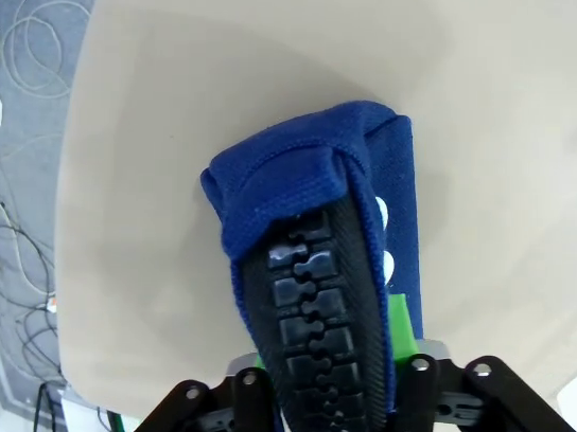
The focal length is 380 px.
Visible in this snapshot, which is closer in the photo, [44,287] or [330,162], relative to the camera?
[330,162]

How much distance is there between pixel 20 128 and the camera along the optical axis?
989 mm

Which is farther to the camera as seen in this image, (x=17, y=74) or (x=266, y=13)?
(x=17, y=74)

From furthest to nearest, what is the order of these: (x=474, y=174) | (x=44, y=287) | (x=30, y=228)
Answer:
(x=44, y=287) > (x=30, y=228) > (x=474, y=174)

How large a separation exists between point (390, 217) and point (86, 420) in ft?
5.579

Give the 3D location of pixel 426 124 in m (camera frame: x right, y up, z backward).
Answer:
(0.052, 0.035, -0.137)

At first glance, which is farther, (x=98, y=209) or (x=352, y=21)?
(x=98, y=209)

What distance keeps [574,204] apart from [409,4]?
13.3 centimetres

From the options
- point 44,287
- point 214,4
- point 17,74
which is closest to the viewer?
point 214,4

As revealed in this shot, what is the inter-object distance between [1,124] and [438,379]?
1.355m

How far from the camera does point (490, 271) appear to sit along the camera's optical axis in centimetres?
18.0

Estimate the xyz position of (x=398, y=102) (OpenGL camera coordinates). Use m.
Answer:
(0.039, 0.041, -0.132)

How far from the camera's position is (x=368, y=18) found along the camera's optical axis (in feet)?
0.378

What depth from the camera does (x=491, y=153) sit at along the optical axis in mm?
143

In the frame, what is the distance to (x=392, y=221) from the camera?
5.56 inches

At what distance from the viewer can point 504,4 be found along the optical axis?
0.359 feet

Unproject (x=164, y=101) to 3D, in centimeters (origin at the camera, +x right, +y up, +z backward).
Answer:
(-4.4, 4.1, -12.9)

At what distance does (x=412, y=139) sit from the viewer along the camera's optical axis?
5.27 inches

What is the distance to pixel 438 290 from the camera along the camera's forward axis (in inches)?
7.30

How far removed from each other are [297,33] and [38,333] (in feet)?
6.221

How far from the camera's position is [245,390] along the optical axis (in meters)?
0.097

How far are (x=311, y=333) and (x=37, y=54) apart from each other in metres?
1.195

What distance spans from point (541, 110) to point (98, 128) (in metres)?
0.179
